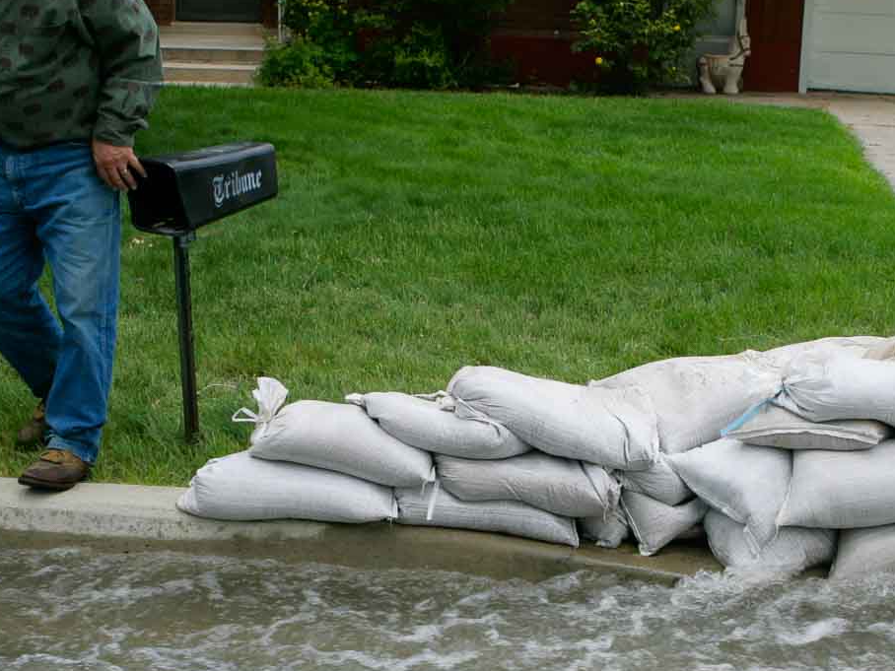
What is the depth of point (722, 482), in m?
4.492
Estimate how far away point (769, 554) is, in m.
4.496
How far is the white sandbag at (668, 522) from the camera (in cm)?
459.0
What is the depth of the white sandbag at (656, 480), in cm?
459.0
